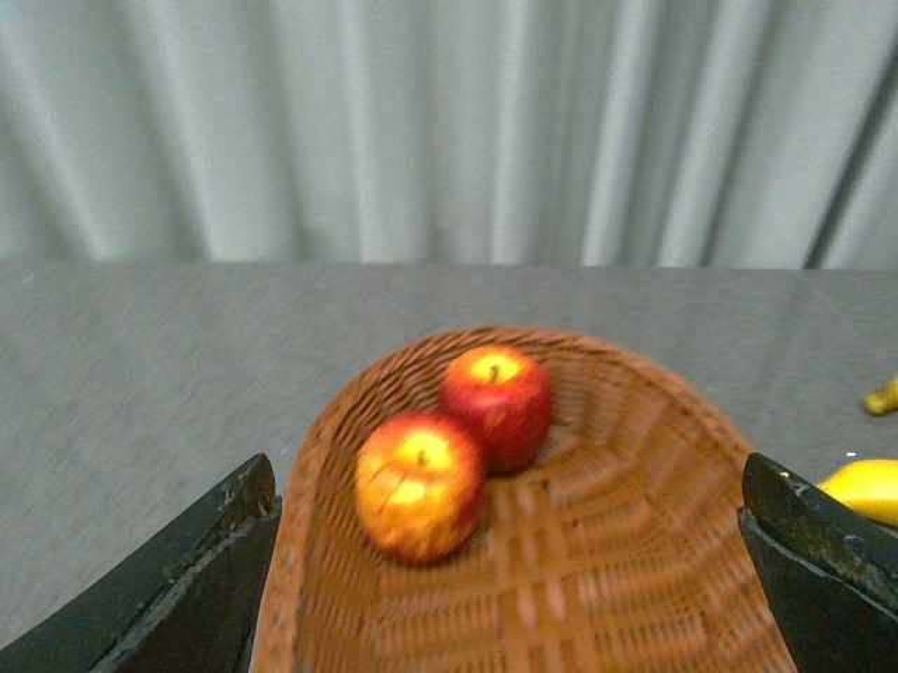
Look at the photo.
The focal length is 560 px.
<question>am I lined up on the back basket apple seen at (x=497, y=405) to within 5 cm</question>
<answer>nope</answer>
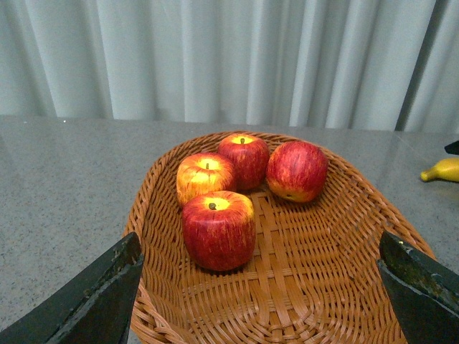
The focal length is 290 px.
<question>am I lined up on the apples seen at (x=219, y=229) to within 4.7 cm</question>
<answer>nope</answer>
